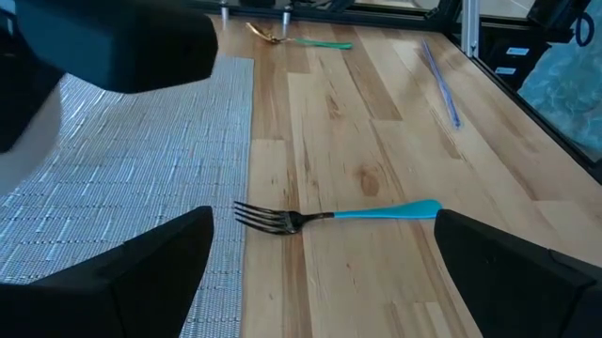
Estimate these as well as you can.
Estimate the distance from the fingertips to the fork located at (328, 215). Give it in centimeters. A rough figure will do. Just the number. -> 14
